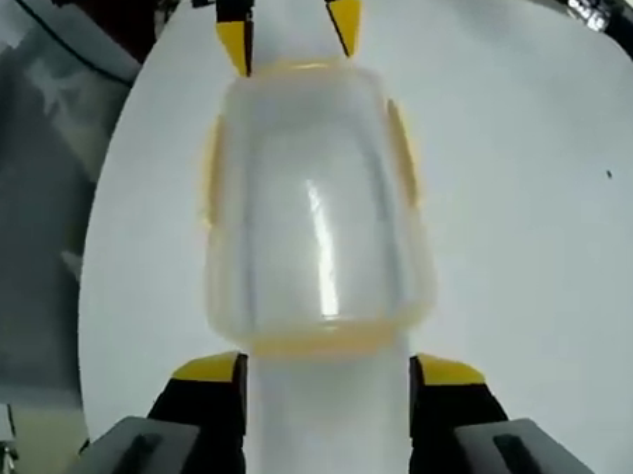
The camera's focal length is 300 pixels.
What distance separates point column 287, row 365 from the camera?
approx. 18.7 centimetres
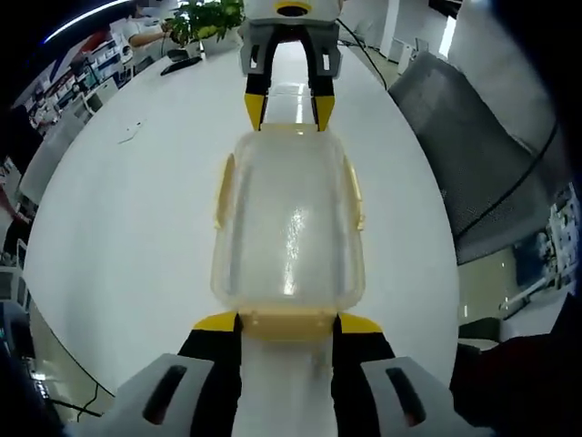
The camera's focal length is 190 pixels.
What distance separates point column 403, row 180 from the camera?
approx. 23.1 centimetres
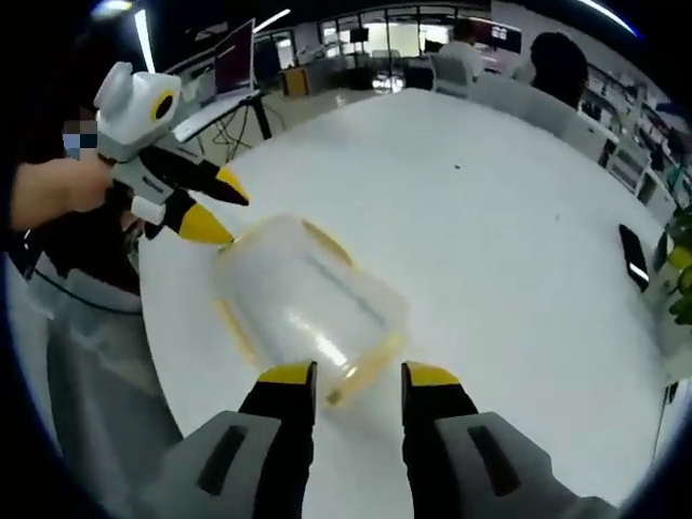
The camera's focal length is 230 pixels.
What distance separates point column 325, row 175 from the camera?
approx. 38.7 centimetres
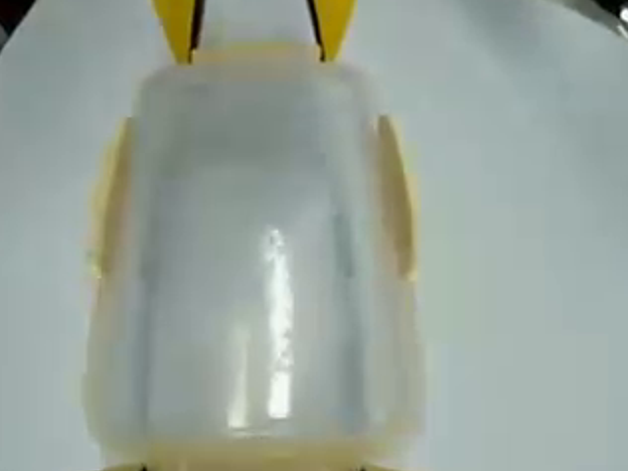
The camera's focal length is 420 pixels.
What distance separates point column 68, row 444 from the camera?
approx. 15.5 centimetres
